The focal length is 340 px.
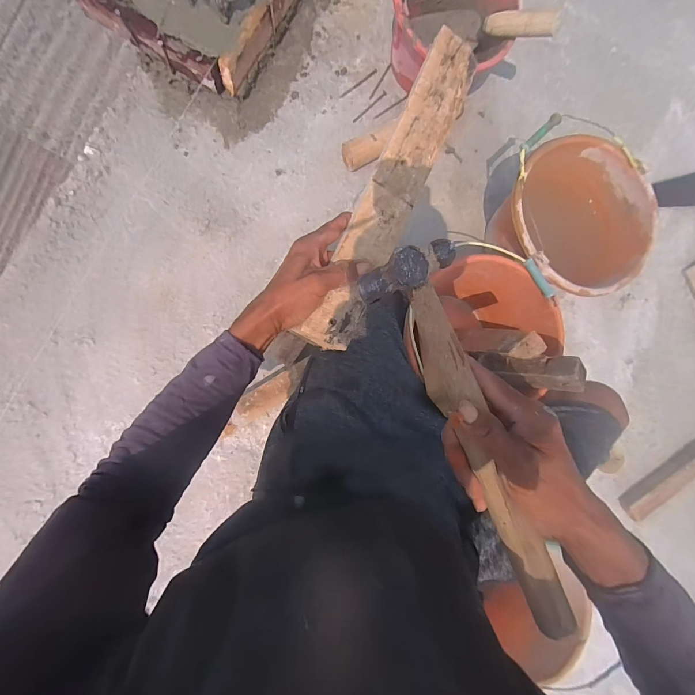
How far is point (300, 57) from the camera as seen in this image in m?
0.73

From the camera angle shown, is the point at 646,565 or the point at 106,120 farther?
the point at 106,120

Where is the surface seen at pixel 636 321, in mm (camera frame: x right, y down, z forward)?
(739, -66, 882)

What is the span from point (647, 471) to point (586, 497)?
0.90m

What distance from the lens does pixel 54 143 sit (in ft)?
4.89

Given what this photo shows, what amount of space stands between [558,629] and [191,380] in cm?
37.4

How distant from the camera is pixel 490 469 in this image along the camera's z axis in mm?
263

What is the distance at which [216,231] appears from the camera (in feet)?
2.38

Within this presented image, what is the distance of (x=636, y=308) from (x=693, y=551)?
0.67m

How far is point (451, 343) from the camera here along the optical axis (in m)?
0.26

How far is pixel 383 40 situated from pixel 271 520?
0.95m

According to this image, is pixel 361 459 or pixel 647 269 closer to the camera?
pixel 361 459

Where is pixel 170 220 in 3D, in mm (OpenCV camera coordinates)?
(-367, -263, 714)

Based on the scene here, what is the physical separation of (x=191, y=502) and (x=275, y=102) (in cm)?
87.1

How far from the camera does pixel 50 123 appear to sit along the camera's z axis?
1.48 m

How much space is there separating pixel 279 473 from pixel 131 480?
6.27 inches

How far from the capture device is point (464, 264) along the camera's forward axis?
2.042 feet

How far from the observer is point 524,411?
249 mm

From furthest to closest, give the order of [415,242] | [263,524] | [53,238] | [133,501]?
1. [415,242]
2. [53,238]
3. [263,524]
4. [133,501]

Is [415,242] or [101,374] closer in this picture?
[101,374]

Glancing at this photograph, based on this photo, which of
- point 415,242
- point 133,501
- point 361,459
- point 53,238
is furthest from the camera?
point 415,242

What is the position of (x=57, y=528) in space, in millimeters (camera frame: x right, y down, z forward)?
(-214, 133, 254)

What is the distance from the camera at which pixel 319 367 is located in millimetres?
525
